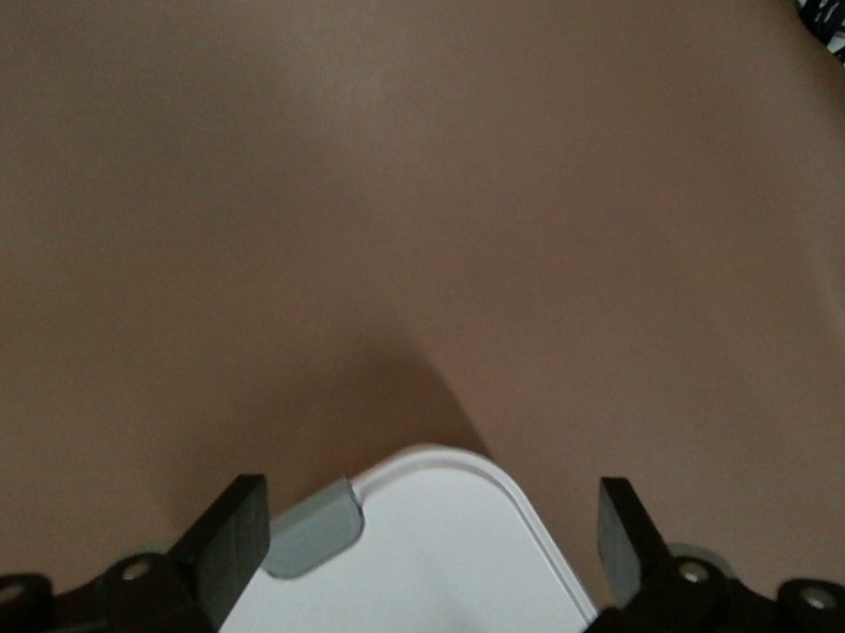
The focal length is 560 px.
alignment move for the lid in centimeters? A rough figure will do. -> Right: 0 cm and down: 11 cm
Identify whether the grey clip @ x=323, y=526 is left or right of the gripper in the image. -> Left
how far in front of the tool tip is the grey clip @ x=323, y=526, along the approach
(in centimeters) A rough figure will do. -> Around 15 cm
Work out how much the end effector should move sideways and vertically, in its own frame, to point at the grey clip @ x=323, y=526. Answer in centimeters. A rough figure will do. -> Left: 7 cm and down: 9 cm
